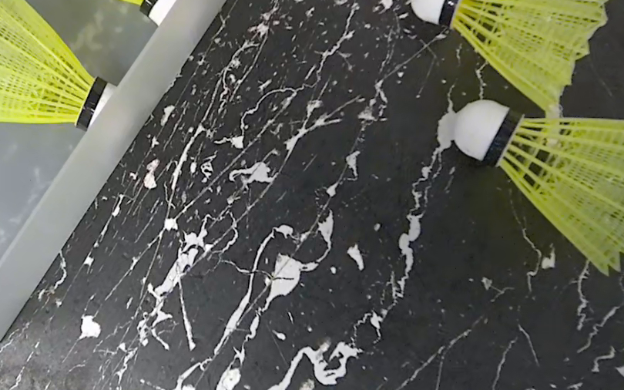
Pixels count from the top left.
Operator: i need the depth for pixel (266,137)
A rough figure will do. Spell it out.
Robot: Twenty-seven centimetres
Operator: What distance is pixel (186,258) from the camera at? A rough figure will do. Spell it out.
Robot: Twenty-five centimetres
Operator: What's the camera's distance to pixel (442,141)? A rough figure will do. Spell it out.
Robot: Twenty-eight centimetres
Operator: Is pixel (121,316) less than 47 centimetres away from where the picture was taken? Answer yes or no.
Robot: Yes
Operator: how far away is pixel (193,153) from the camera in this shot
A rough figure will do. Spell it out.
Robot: Twenty-six centimetres
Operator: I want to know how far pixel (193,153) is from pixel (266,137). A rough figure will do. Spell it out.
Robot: Four centimetres
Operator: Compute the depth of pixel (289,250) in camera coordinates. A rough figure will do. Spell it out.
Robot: Twenty-six centimetres
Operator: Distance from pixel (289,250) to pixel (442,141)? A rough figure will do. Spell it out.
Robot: Nine centimetres
